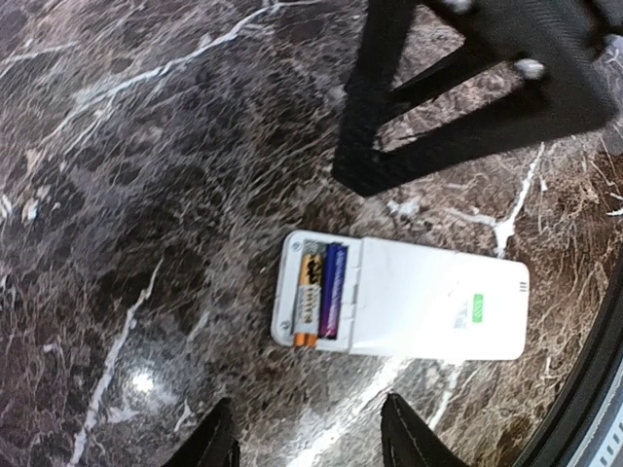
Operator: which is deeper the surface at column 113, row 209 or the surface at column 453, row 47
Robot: the surface at column 453, row 47
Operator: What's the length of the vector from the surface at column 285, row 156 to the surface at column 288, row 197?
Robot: 24 mm
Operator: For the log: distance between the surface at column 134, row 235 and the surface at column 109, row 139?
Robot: 63 mm
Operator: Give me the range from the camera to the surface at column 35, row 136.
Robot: 165 mm
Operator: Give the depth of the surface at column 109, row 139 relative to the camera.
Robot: 169 mm
